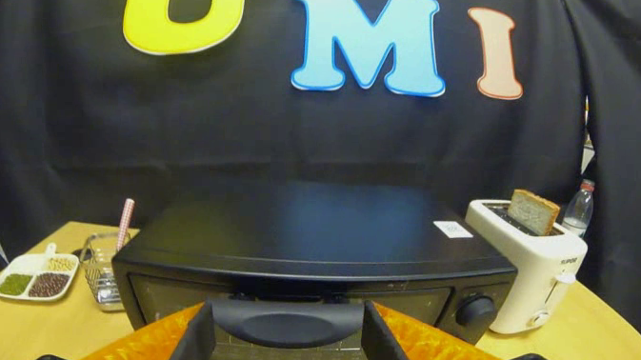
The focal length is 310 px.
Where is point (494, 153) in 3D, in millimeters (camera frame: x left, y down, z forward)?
(-487, -84, 751)

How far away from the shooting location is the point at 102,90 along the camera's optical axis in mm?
551

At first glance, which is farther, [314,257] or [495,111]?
[495,111]

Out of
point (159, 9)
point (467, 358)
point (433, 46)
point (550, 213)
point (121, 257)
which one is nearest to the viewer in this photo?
point (467, 358)

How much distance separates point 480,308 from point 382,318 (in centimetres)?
11.3

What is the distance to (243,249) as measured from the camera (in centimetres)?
20.5

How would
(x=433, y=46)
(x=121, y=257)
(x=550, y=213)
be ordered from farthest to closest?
(x=433, y=46), (x=550, y=213), (x=121, y=257)

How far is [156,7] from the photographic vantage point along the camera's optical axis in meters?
0.517

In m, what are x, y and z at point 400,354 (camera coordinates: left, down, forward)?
(-0.031, 0.072, 0.091)

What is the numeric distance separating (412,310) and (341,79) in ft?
1.878

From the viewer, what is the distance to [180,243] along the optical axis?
201 millimetres

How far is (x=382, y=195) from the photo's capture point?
0.352 metres

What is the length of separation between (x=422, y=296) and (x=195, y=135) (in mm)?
591

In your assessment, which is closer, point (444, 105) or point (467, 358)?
point (467, 358)

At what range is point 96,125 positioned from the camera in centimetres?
57.2

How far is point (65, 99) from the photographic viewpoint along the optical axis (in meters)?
0.532

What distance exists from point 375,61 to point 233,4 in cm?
35.2

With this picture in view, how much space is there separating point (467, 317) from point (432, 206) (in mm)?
164

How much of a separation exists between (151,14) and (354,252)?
2.322 ft

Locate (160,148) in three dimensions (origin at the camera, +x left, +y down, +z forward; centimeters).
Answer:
(35.6, -8.4, 61.9)

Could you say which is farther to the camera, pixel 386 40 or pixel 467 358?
pixel 386 40

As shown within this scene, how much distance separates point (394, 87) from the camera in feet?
2.166

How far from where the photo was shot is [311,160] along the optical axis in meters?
0.683
